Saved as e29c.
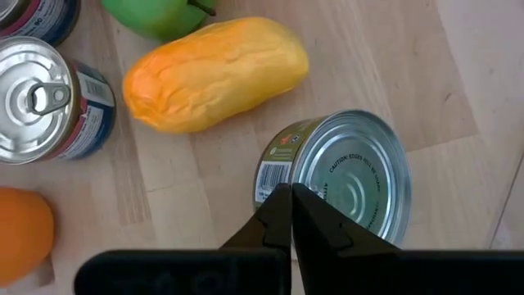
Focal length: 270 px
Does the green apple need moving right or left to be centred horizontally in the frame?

Right.

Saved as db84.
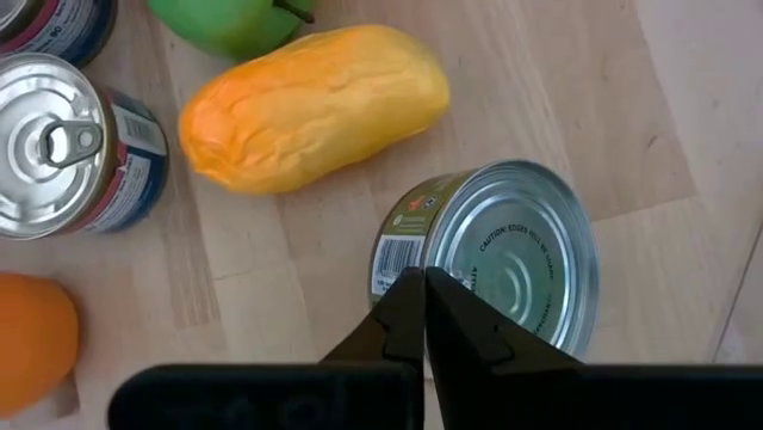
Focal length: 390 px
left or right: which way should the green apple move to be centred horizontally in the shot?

Right.

